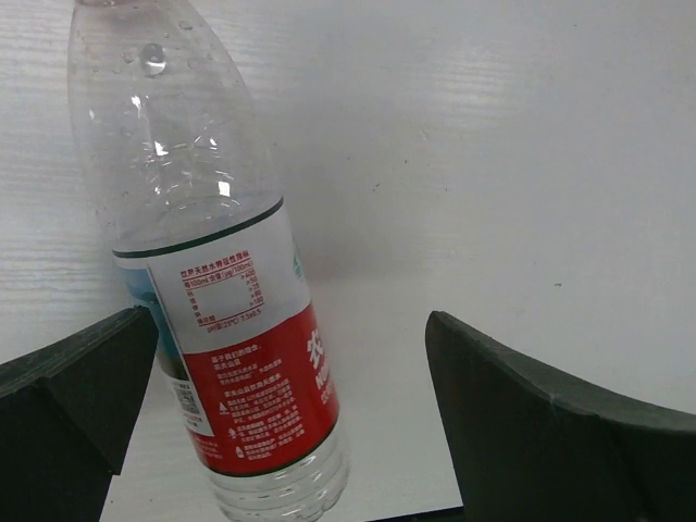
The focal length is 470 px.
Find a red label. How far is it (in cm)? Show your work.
Pixel: (263, 383)
Edge pixels: (209, 420), (329, 373)
Apparent size = √((329 − 209)² + (420 − 373)²) = 129 px
True size ≈ 4.5 cm
Distance = focal length × true size ÷ apparent size = 470 × 4.5 ÷ 129 = 16.4 cm
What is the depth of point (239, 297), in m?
0.15
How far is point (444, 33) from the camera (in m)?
0.21
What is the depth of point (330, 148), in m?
0.21
